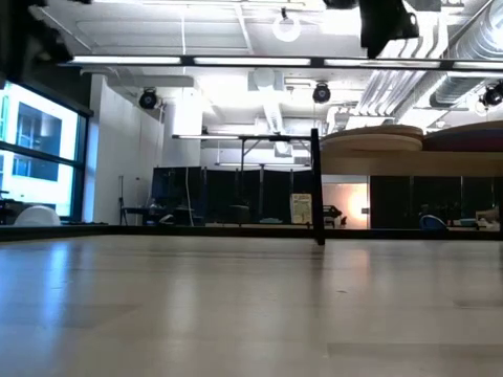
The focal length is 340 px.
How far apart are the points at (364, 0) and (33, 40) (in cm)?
36.1
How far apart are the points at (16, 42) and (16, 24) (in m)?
0.023
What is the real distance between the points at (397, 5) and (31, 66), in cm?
45.5
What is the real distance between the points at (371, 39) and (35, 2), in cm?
36.1
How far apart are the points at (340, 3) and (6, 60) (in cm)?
39.6
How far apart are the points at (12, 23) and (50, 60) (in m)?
0.067
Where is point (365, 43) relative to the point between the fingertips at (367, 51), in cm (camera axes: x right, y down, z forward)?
-0.5, -0.6, -1.1
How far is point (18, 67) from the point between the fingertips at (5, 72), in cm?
1.6
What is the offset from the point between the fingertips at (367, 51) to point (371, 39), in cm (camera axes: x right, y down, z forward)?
0.2, -0.9, -1.5
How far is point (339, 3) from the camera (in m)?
0.487
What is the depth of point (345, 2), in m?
0.485
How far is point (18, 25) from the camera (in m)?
0.328
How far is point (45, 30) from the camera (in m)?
0.344
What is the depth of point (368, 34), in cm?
41.8
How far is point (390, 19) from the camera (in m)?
0.441
